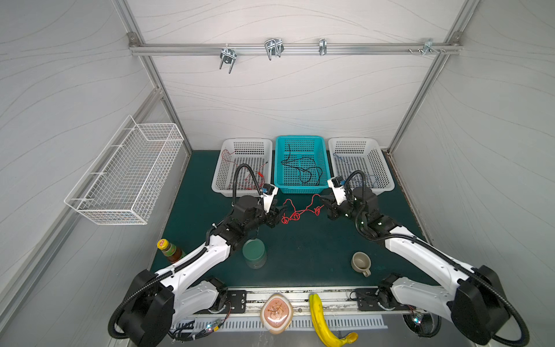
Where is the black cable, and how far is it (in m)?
(319, 172), 1.107 m
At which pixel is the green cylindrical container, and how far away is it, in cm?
(253, 247), 76.9 cm
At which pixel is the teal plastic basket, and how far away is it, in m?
(301, 165), 1.175 m
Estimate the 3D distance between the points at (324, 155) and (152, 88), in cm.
84.8
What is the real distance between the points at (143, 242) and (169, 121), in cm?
58.5
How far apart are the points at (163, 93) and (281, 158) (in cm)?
64.2
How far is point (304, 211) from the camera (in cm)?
80.0
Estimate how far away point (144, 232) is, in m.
0.88
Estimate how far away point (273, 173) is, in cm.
100.1
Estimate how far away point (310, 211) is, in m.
0.84
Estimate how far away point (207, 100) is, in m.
1.05
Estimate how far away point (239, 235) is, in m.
0.61
